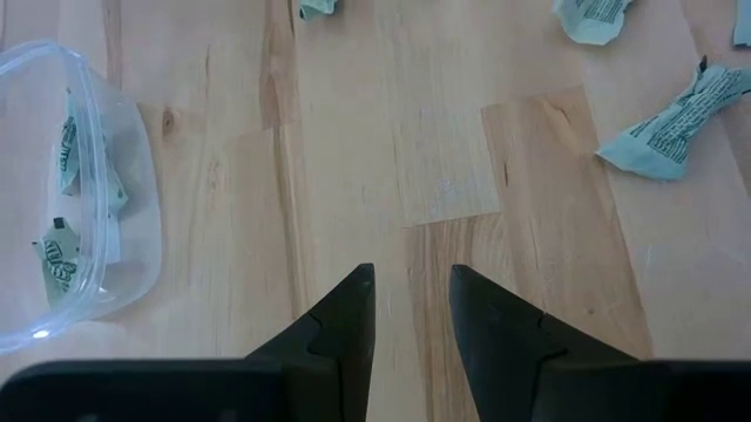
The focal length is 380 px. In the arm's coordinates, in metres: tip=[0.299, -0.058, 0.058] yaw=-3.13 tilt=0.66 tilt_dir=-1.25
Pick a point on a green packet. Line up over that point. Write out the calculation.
Green packet: pixel (55, 250)
Spot straight below the gripper: (434, 294)
Offset right in the picture ~ -0.201 m
Offset up in the picture ~ 0.026 m
Picture right, in the arm's axes = (cos(yaw), sin(yaw)) = (cos(-3.13), sin(-3.13)) = (-1.000, -0.012)
Picture up, in the arm's axes = (-sin(yaw), cos(yaw)) = (0.012, -1.000)
Move = offset right * picture right + offset up * picture up = -0.201 * (-1.000, -0.012) + 0.026 * (0.012, -1.000) = (0.201, -0.024) m
Target = tip + move = (0.299, -0.058) + (0.201, -0.024) = (0.500, -0.082) m
Distance to move = sqrt(0.201**2 + (-0.024)**2) = 0.202 m
Lined up before moving (within 0.02 m)? 0.202 >= 0.02, so no
